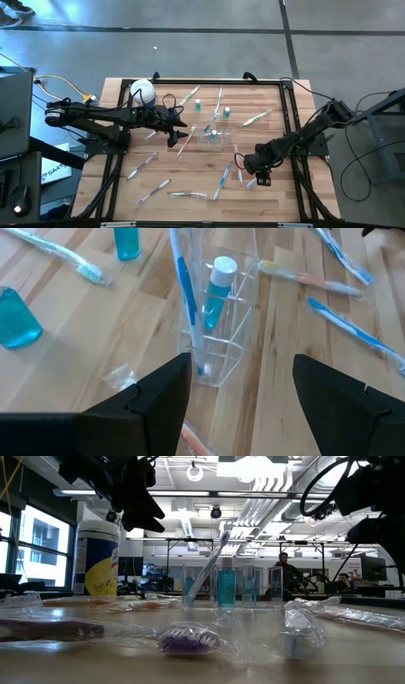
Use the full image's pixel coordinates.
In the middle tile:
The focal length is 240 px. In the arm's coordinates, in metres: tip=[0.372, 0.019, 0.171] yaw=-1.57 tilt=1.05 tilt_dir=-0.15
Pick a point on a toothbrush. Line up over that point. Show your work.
Toothbrush: at (184, 273)
Spot straight below the gripper: (194, 446)
Gap right in the image: about -0.032 m
Gap up in the image: about 0.106 m
Image right, in the arm's axes = (cos(yaw), sin(yaw)) = (cos(-1.57), sin(-1.57)) = (0.001, -1.000)
Image up, in the arm's axes = (-sin(yaw), cos(yaw)) = (1.000, 0.001)
Move = gap right * image right + gap up * image up = -0.032 * (0.001, -1.000) + 0.106 * (1.000, 0.001) = (0.106, 0.032) m
Target = tip + move = (0.372, 0.019) + (0.106, 0.032) = (0.478, 0.051) m
Distance to move = sqrt(0.106^2 + 0.032^2) = 0.111 m
Lined up before moving (within 0.02 m)? 0.111 >= 0.02, so no
